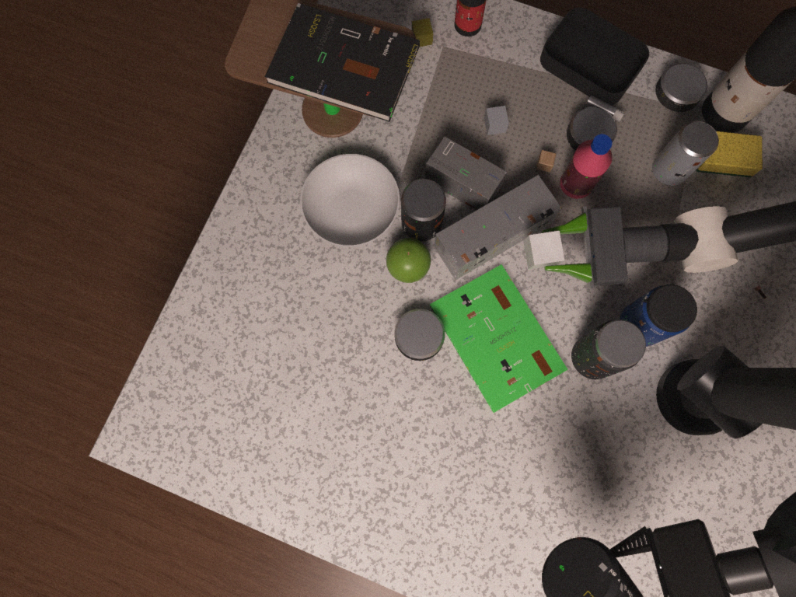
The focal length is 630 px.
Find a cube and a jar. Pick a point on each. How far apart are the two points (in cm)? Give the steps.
Cube: pixel (543, 249), depth ≈ 98.0 cm
Jar: pixel (609, 350), depth ≈ 92.9 cm
Gap in the image plane ≈ 17.3 cm
Depth gap = 98.0 - 92.9 = 5.1 cm
Straight-line distance = √(gap in the image plane² + depth gap²) = √(17.3² + 5.1²) = 18.0 cm
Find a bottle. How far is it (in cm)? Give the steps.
Pixel: (587, 167)
Opposite edges: (573, 156), (602, 175)
Span in the image = √((602 - 573)² + (175 - 156)²) = 35 px
True span ≈ 5.7 cm
Distance = focal length · true span / span in the image = 630 · 5.7 / 35 = 102.6 cm
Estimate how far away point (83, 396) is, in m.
1.768
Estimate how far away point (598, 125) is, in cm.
113.9
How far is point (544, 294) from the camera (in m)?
1.104
